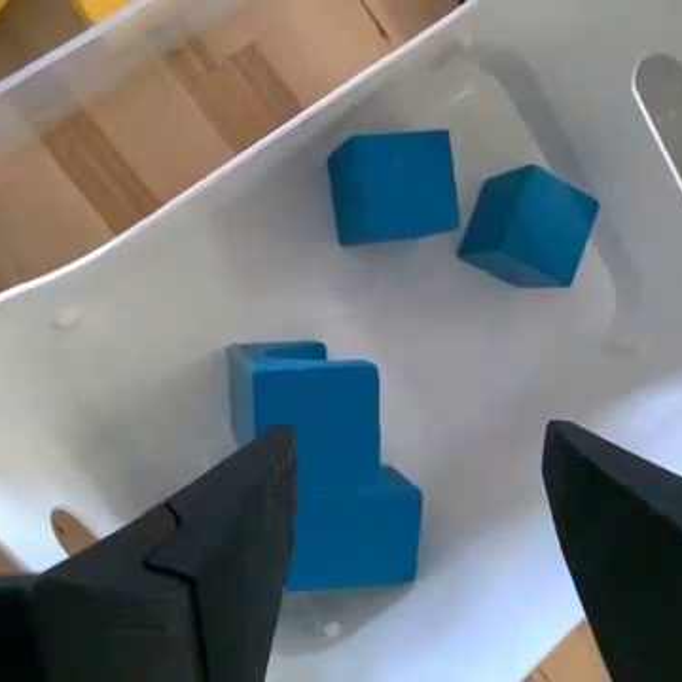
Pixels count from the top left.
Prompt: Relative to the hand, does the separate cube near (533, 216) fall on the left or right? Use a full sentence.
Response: Aligning the TCP with the separate cube near (533, 216) requires a shift to the right.

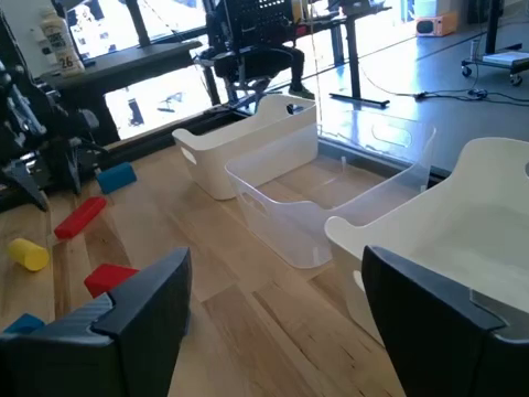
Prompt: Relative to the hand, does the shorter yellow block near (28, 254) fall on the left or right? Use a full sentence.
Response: Aligning the TCP with the shorter yellow block near (28, 254) requires a shift to the left.

